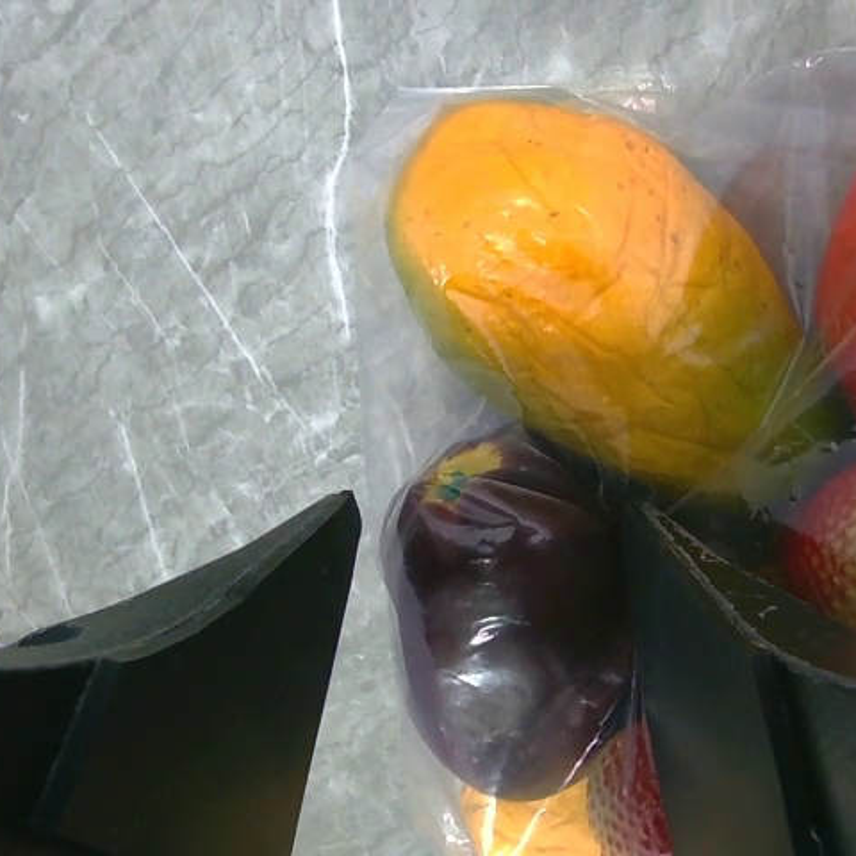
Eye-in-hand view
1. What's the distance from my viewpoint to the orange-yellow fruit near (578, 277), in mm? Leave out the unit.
122
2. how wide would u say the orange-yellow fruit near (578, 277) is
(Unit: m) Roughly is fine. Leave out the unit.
0.06
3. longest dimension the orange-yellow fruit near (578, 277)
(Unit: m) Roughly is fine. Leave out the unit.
0.08
